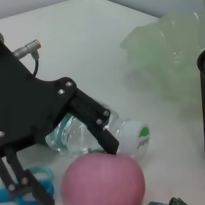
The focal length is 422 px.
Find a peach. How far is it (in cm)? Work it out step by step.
Location: (102, 182)
Opposite edges: (61, 185), (145, 185)
Size in the image = 145 - 61 = 84 px
True size: about 6.8 cm
Distance = focal length * true size / size in the image = 422 * 6.8 / 84 = 34.2 cm
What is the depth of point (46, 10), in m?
0.929
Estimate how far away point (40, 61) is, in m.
0.684
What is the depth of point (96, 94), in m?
0.561
